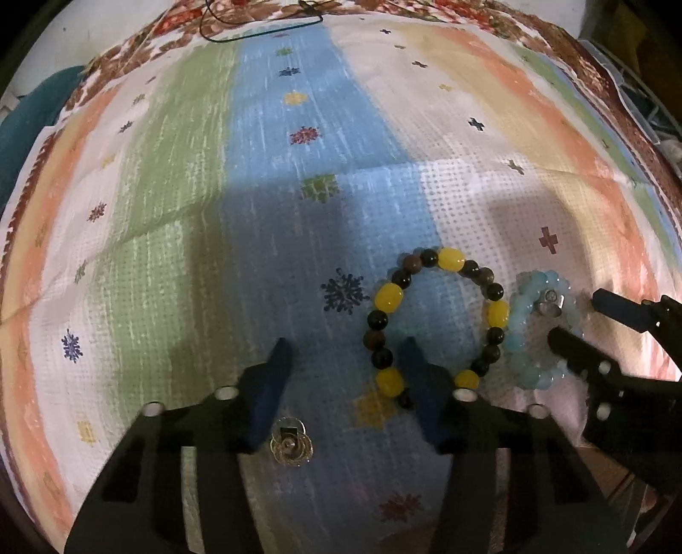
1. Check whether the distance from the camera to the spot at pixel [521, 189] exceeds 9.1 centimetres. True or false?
true
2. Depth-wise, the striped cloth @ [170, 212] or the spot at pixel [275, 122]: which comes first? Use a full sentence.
Between the striped cloth @ [170, 212] and the spot at pixel [275, 122], the one that comes first in depth is the striped cloth @ [170, 212].
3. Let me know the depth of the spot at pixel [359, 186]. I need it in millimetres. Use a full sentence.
The spot at pixel [359, 186] lies at roughly 141 millimetres from the camera.
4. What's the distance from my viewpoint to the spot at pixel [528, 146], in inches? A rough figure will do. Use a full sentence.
The spot at pixel [528, 146] has a depth from the camera of 7 inches.
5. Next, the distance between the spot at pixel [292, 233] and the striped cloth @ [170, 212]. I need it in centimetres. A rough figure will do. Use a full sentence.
The direct distance between the spot at pixel [292, 233] and the striped cloth @ [170, 212] works out to 9 centimetres.
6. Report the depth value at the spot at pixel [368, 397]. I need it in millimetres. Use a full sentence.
The estimated depth of the spot at pixel [368, 397] from the camera is 111 millimetres.
